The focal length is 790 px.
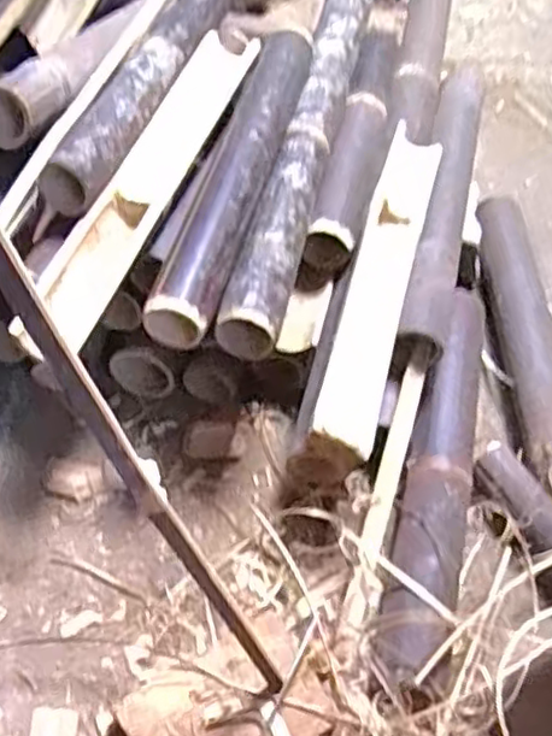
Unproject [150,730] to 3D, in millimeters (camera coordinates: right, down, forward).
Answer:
(-105, 302, 631)

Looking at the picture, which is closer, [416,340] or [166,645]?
[166,645]

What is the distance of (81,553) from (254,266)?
33.4 cm

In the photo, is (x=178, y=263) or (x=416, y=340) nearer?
(x=178, y=263)

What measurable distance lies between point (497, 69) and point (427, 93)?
33.3 centimetres

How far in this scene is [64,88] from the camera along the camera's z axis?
79.9 centimetres

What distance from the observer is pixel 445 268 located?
91.4cm

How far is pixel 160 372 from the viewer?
84.8 centimetres

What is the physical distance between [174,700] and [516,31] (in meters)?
1.246

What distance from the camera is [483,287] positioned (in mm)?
987

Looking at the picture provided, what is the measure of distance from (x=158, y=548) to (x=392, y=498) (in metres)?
0.241

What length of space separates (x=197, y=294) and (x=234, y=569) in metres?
0.276

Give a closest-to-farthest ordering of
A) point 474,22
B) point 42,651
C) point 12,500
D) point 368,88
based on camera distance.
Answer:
point 42,651, point 12,500, point 368,88, point 474,22

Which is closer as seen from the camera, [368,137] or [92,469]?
[92,469]

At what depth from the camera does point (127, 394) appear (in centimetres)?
85.4

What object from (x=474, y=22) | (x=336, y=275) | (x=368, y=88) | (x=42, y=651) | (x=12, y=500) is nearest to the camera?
(x=42, y=651)

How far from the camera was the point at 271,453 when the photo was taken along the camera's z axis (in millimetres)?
881

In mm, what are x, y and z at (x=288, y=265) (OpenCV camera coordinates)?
(11, -100, 788)

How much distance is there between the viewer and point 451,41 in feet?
4.588

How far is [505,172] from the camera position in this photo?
1.166 metres

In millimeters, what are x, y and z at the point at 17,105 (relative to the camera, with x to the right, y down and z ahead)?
(-247, -249, 745)

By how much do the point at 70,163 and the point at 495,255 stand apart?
540mm

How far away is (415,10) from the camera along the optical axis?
4.034 feet
